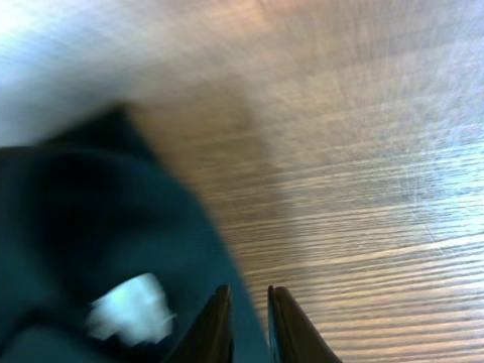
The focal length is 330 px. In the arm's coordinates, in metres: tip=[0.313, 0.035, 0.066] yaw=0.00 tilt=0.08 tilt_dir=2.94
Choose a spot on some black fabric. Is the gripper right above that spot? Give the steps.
Black fabric: at (69, 217)
Where the gripper would land: (269, 192)
Gap right in the picture ≈ -0.092 m
Gap up in the picture ≈ -0.007 m
Picture right, in the arm's axes = (cos(yaw), sin(yaw)) = (cos(0.00), sin(0.00)) = (1.000, 0.000)
Picture up, in the arm's axes = (-sin(yaw), cos(yaw)) = (0.000, 1.000)
Move = gap right × picture right + gap up × picture up = -0.092 × (1.000, 0.000) + (-0.007) × (0.000, 1.000) = (-0.092, -0.007) m
Target = tip + move = (0.313, 0.035) + (-0.092, -0.007) = (0.221, 0.028) m
Distance to move = √((-0.092)² + (-0.007)²) = 0.092 m
Lined up (within 0.02 m)? 0.092 ≥ 0.02, so no
